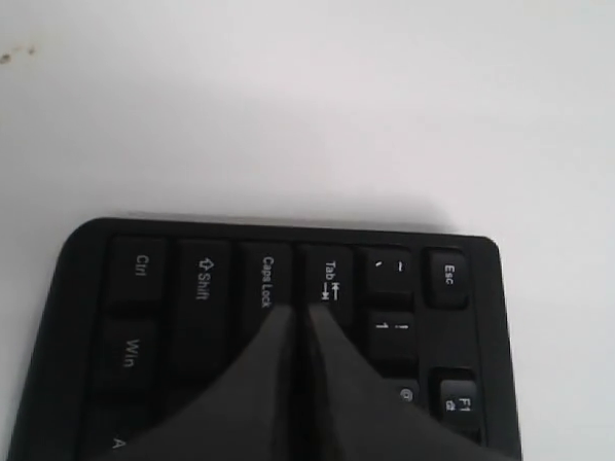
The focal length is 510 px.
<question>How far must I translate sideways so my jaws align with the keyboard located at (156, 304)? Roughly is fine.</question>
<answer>0.04 meters left</answer>
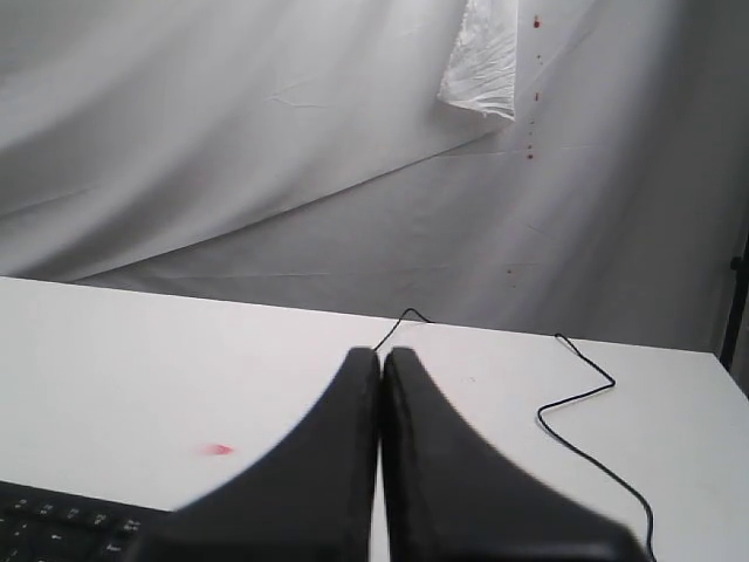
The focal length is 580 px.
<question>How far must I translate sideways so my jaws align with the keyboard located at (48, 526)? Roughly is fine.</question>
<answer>0.19 meters left</answer>
